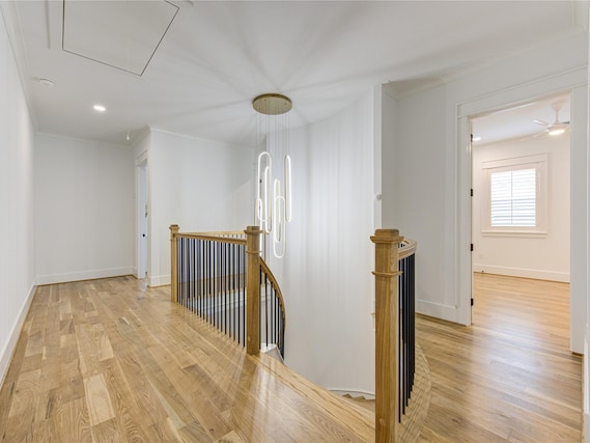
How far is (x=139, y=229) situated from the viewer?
5.19 metres

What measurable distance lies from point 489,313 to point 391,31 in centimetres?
342

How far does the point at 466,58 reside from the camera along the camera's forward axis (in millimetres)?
2833

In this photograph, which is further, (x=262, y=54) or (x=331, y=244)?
(x=331, y=244)

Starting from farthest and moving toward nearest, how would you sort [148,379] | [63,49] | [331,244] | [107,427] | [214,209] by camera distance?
[214,209]
[331,244]
[63,49]
[148,379]
[107,427]

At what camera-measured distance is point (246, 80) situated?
3059mm

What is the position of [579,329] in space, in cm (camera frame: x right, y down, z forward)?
(249, 95, 251)

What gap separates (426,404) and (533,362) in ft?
3.98

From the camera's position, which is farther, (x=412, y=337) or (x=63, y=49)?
(x=63, y=49)

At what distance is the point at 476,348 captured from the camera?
2623 millimetres

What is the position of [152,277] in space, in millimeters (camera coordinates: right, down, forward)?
(-2426, 950, 4488)

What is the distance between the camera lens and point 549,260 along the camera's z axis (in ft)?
17.9

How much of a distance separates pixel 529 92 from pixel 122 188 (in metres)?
6.36

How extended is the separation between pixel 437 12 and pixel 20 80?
3.94 meters

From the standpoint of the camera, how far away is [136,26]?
2.14 m

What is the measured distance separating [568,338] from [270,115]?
14.7 ft

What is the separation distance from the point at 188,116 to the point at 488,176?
6.35 m

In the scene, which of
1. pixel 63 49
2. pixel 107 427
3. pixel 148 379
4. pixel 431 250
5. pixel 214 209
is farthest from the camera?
pixel 214 209

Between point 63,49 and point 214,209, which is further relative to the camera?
point 214,209

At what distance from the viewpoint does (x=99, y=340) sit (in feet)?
8.13

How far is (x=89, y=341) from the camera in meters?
2.45

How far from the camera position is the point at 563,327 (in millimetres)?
3079

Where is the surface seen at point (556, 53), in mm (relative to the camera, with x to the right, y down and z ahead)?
(2413, -1559, 2640)
